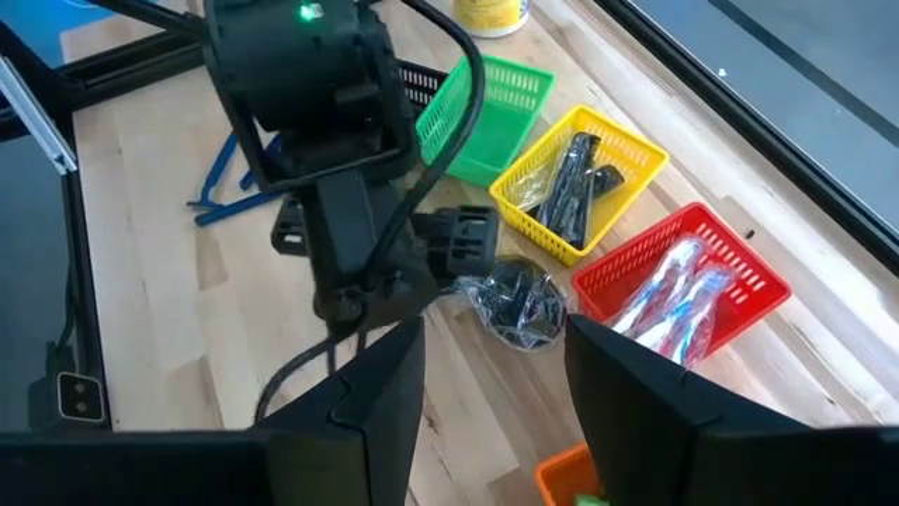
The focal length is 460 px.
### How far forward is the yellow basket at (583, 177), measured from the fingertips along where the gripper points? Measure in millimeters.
379 mm

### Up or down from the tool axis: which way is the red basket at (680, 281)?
down

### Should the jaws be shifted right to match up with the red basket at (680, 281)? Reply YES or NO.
YES

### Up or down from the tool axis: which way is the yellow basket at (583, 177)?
down

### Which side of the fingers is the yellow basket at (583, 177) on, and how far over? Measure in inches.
4.7 in to the right

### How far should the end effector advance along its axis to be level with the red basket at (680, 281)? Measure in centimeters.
26.4 cm

